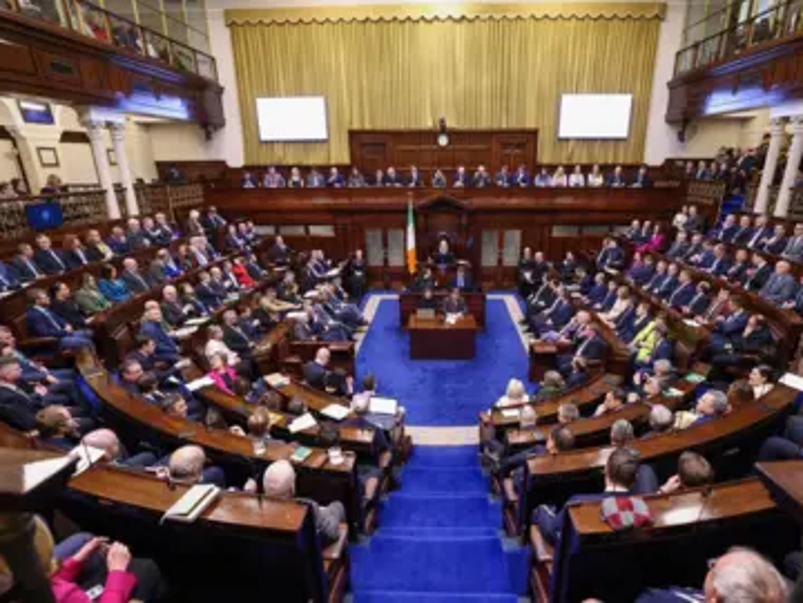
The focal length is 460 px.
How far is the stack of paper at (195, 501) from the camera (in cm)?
230.9
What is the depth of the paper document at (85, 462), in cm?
267.2
